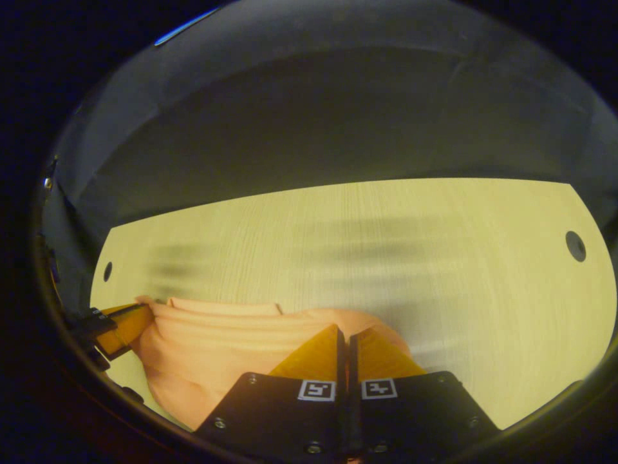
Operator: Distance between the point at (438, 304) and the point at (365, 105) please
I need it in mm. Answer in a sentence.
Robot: Measured in 3D, the distance from the point at (438, 304) to the point at (365, 105) is 280 mm.
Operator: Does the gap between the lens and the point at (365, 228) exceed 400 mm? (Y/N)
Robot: N
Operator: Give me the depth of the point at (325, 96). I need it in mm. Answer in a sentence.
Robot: Looking through the camera, the point at (325, 96) is about 191 mm away.
